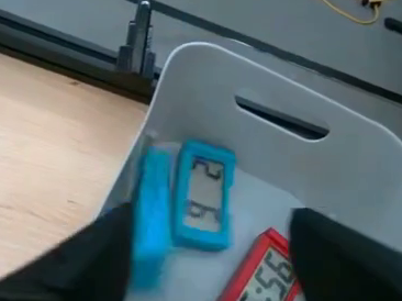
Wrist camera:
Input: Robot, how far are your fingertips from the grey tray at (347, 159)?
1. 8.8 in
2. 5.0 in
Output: 2
